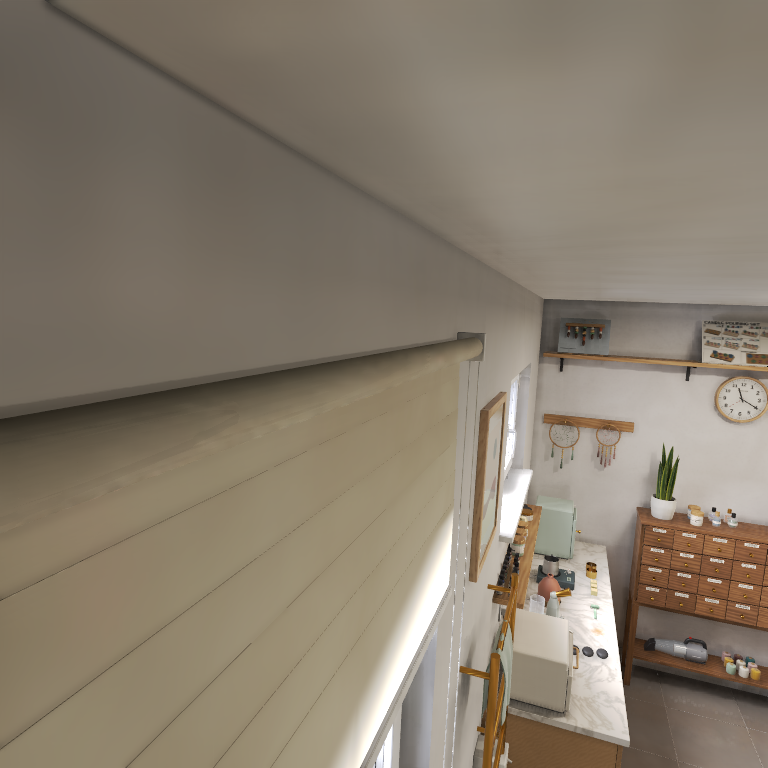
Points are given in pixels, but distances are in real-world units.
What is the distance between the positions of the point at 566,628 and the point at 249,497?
240.7cm

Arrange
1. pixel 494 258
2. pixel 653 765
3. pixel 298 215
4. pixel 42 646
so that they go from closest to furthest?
pixel 42 646 < pixel 298 215 < pixel 494 258 < pixel 653 765

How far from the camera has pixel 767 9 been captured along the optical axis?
0.731 feet

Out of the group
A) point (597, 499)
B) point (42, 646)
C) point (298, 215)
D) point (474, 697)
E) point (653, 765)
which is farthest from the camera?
point (597, 499)

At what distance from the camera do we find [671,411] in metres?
3.602

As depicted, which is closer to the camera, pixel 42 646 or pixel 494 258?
pixel 42 646

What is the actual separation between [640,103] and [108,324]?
1.108ft

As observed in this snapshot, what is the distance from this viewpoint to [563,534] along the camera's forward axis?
3.566 meters

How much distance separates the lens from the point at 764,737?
3.232 metres

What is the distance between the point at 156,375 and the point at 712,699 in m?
4.492

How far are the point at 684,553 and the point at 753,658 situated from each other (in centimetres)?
93.0

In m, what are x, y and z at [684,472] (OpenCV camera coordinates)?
(2.043, 0.602, 3.618)

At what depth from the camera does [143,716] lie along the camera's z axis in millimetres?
319

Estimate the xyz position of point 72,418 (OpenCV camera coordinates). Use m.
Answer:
(-0.129, 0.014, 0.220)

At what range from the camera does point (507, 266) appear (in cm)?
143.3

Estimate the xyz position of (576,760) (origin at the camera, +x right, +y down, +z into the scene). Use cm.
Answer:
(77.8, 152.2, 215.0)

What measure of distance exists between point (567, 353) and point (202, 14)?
3578 millimetres

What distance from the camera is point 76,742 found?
275 millimetres

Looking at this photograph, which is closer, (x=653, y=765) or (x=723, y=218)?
(x=723, y=218)

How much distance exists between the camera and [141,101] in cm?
29.5

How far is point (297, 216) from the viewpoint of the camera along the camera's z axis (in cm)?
46.5

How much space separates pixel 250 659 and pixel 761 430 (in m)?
3.943

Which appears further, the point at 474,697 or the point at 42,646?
the point at 474,697
